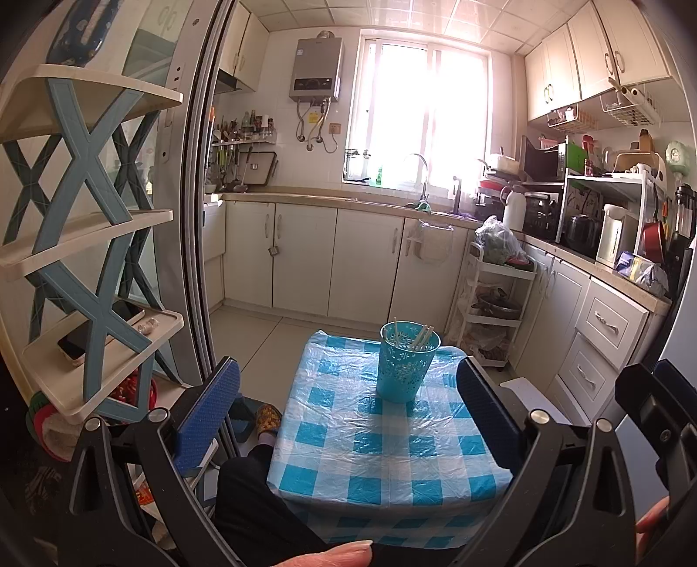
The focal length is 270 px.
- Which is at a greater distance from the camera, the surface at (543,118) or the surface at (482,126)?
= surface at (482,126)
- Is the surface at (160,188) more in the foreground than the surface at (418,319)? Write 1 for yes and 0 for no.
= 1
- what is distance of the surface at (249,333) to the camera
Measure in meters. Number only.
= 1.52
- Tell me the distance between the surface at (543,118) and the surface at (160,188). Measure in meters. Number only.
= 2.17
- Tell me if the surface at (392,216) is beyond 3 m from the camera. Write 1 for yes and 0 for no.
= 0
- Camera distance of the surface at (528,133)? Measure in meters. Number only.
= 1.47
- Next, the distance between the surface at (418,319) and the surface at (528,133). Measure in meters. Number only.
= 1.68
